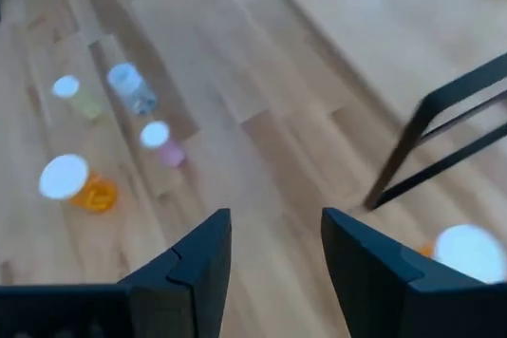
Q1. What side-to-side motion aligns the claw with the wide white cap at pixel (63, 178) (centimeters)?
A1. Left: 19.0 cm.

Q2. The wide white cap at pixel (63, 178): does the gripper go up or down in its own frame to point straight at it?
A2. Down.

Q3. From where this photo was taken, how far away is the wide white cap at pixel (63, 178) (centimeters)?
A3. About 28.9 cm.

